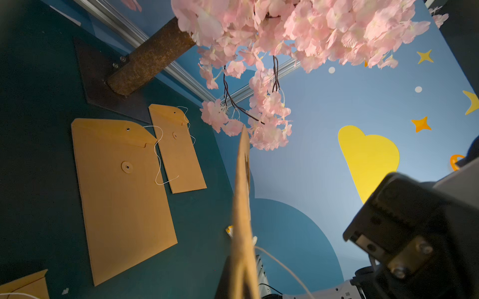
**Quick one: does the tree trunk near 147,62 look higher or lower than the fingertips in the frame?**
Higher

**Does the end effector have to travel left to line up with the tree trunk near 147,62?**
Yes

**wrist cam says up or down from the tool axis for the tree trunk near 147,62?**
Up

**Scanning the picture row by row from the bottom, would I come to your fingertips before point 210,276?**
No

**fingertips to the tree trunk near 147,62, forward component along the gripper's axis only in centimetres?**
Approx. 31.1 cm

